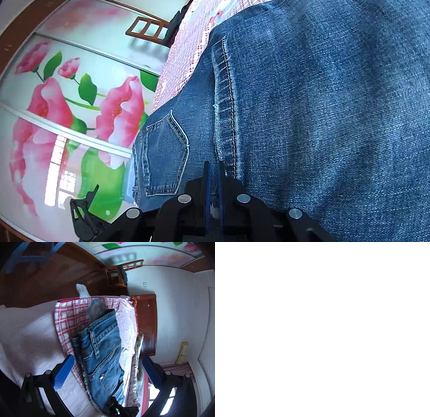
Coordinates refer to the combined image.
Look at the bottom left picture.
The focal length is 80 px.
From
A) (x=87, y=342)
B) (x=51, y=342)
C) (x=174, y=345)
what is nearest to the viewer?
(x=51, y=342)

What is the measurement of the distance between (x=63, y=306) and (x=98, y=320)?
8.6 centimetres

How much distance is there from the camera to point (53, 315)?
9.6 cm

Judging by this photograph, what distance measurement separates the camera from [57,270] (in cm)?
49.9

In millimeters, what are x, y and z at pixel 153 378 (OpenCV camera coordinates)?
(49, 49, 67)

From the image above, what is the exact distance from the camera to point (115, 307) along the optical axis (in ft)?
1.22

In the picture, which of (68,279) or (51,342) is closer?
(51,342)

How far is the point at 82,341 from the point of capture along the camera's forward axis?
13.8cm

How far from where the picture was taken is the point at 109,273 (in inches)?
50.45

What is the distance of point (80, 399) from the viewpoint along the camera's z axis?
0.13m

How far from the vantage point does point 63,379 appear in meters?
0.07

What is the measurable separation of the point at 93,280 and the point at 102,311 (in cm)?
120.4

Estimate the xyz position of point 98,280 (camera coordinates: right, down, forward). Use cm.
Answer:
(-16.1, -91.7, 126.7)

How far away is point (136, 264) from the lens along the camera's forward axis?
100.3cm

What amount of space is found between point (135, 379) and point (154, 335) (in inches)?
57.94

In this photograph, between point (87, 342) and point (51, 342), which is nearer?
point (51, 342)

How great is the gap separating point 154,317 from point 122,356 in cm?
175.9

